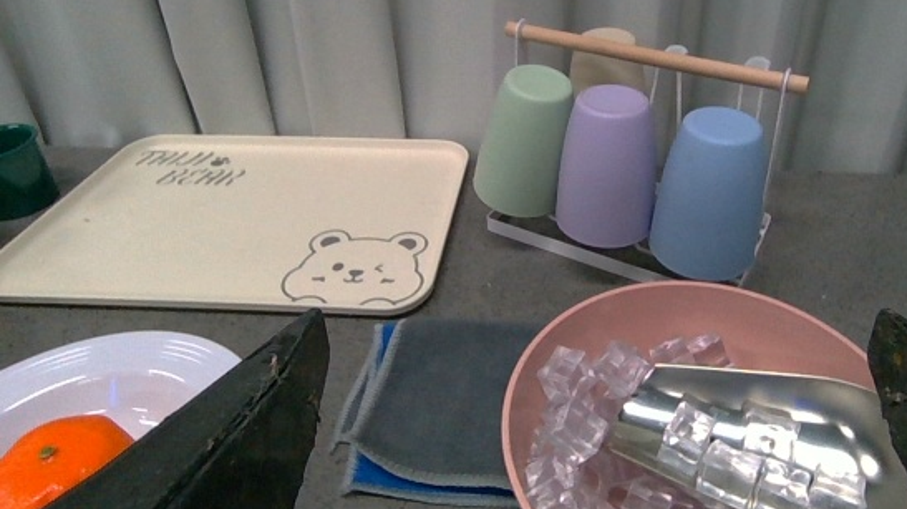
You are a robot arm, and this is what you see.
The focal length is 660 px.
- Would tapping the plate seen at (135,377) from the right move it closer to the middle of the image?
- No
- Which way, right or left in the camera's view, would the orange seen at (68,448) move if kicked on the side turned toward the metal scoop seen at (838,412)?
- Left
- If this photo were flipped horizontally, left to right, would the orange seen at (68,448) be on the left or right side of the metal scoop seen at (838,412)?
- Right
